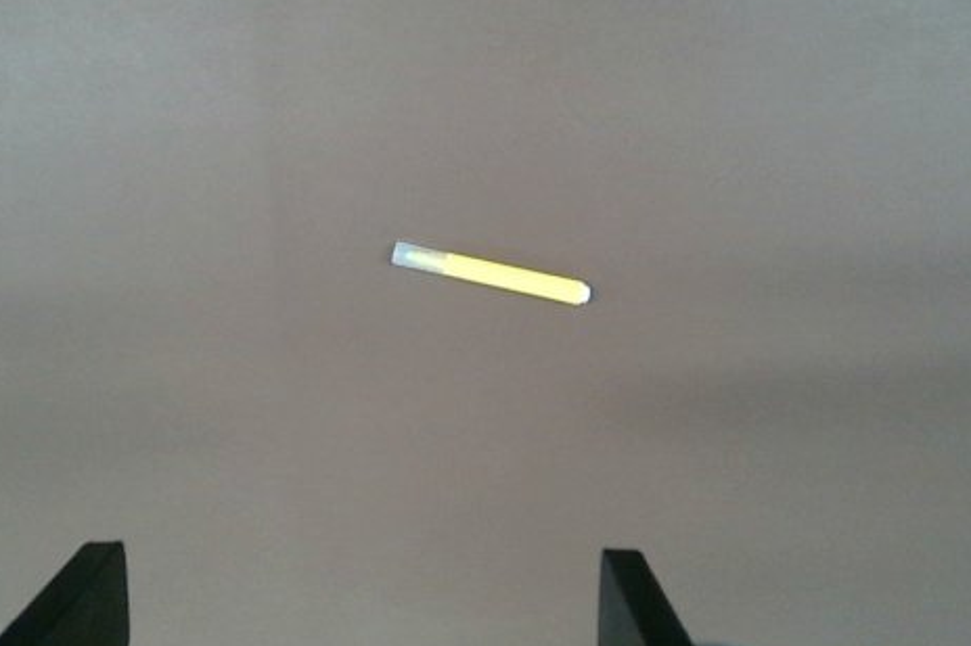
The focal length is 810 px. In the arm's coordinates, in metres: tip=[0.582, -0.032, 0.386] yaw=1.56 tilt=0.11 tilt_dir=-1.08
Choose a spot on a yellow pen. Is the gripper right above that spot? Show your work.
Yellow pen: at (488, 274)
Going straight down, the gripper lands at: (457, 264)
Error right in the picture ~ 0.021 m
Error up in the picture ~ -0.007 m
Picture right, in the arm's axes = (cos(yaw), sin(yaw)) = (cos(1.56), sin(1.56)) = (0.011, 1.000)
Picture up, in the arm's axes = (-sin(yaw), cos(yaw)) = (-1.000, 0.011)
Move = error right * picture right + error up * picture up = 0.021 * (0.011, 1.000) + (-0.007) * (-1.000, 0.011) = (0.007, 0.021) m
Goal = tip + move = (0.582, -0.032) + (0.007, 0.021) = (0.589, -0.011) m
Distance to move = sqrt(0.007**2 + 0.021**2) = 0.022 m
Lined up (within 0.02 m)? 0.022 >= 0.02, so no
